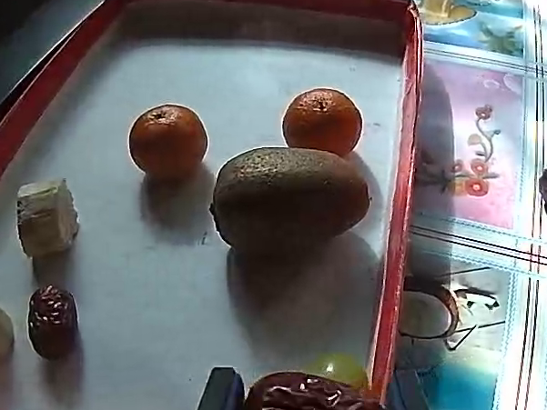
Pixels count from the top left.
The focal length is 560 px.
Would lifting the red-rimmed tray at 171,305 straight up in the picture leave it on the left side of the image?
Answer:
yes
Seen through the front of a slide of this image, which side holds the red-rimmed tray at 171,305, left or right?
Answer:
left
